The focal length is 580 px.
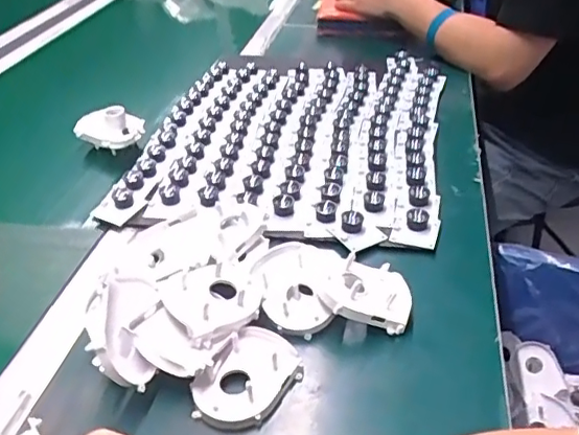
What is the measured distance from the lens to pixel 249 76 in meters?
0.862

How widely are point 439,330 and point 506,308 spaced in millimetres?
389

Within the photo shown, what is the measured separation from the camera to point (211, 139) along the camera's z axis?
2.389ft

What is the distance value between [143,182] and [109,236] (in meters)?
0.080

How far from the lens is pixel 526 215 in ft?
3.495

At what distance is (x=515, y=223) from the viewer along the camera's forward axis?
42.19 inches

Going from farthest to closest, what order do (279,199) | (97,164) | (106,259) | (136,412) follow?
(97,164) > (279,199) > (106,259) > (136,412)

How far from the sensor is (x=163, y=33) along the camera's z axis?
5.380 ft

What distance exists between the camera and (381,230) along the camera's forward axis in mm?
587

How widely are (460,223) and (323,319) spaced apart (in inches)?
8.12

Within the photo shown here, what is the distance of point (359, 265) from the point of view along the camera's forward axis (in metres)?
0.516

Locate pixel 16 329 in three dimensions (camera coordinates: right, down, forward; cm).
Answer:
(-27.6, 11.3, 58.9)

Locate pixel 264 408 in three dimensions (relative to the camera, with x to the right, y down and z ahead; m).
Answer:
(-0.018, 0.138, 0.424)

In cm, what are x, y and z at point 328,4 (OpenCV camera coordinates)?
(7.1, -38.7, 106.2)

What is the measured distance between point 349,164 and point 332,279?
200 mm

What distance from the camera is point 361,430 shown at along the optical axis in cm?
42.0

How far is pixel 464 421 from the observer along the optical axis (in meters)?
0.425

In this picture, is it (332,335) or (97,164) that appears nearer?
(332,335)

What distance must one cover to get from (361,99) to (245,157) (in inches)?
7.87

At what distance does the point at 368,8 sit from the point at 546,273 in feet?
1.744

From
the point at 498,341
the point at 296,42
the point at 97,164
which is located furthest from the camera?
the point at 296,42
